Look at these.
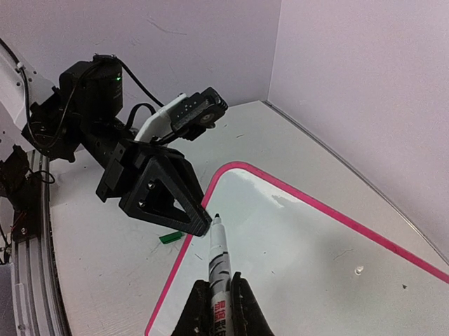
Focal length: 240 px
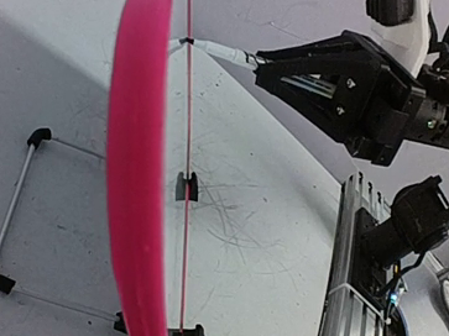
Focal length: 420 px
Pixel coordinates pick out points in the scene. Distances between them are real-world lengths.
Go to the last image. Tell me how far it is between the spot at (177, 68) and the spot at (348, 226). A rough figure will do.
Estimated: 14 inches.

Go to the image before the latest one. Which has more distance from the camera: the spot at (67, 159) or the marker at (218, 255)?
The spot at (67, 159) is more distant.

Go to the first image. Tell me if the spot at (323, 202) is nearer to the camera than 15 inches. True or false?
false

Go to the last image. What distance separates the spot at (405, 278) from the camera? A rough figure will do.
Approximately 27 inches.

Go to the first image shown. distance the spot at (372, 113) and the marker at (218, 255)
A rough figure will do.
That's roughly 23 inches.

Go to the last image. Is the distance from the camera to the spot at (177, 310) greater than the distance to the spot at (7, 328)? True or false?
true

